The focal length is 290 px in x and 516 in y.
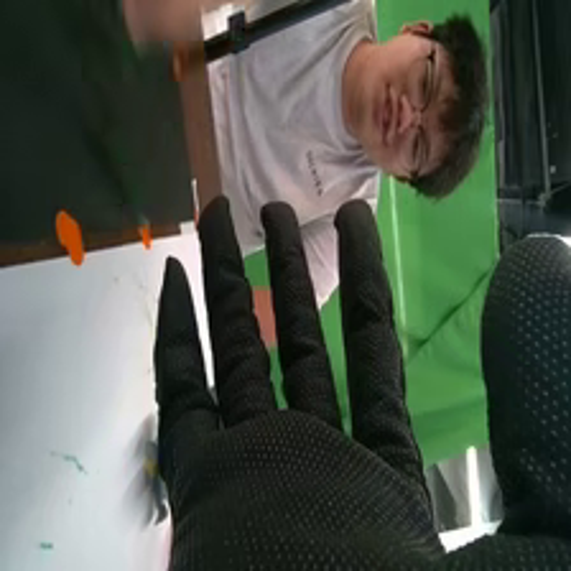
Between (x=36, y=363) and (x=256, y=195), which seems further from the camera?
(x=256, y=195)

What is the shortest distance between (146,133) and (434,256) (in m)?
1.390

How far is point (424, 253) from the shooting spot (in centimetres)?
138.7

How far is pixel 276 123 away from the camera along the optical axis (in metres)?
0.649

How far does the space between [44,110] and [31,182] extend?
30 millimetres

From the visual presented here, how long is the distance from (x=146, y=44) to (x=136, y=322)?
0.173m

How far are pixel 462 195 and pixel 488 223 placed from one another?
0.465ft

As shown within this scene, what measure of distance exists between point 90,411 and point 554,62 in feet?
10.551

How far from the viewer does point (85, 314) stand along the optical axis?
0.192 m

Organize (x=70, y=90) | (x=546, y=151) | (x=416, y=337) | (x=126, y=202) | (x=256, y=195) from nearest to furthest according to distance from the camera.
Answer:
(x=70, y=90) → (x=126, y=202) → (x=256, y=195) → (x=416, y=337) → (x=546, y=151)

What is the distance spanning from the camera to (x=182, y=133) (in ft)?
1.199

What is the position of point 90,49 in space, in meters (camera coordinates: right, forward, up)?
(-0.152, 0.220, 0.101)

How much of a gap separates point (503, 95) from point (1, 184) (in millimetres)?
3408

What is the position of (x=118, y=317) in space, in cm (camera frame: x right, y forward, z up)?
(-13.2, 22.3, -1.5)

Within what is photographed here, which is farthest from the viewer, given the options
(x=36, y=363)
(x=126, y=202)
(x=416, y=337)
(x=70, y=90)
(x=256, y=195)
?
(x=416, y=337)

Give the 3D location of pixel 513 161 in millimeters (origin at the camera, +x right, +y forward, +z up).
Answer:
(2080, 2634, 632)

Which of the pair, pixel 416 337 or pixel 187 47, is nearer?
pixel 187 47

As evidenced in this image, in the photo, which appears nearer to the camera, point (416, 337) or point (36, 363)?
point (36, 363)

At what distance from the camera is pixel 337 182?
670 millimetres

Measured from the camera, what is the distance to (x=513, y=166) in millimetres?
2640

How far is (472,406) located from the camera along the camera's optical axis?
4.646ft

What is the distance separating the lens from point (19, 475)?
0.144 metres

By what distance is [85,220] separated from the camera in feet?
0.655
